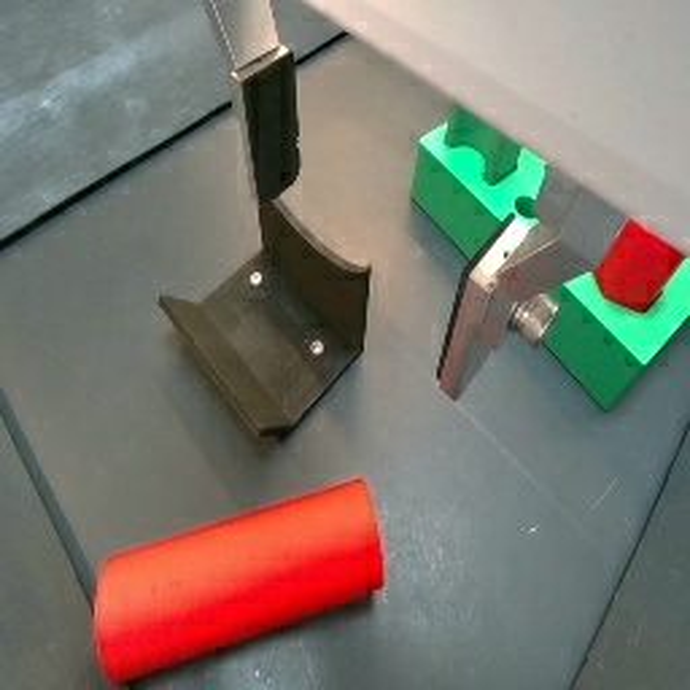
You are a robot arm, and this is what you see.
(1) Quick one: depth of the cylinder located at 238,575? Roughly is fine.
Solution: 22 cm
(2) Straight-line distance, the grey floor located at 109,163 to the cylinder located at 238,575? Roughly is fine.
Solution: 35 cm
(3) which of the board located at 459,203 and pixel 163,119 does the camera see from farther away
Solution: pixel 163,119
(4) The grey floor located at 109,163 is how far from the camera? Roughly is fine.
Solution: 42 cm
(5) How far does the board located at 459,203 sit from pixel 17,74? Roughly is fine.
Solution: 42 cm
(6) What's the depth to pixel 208,146? Roughly is fine.
Solution: 46 cm
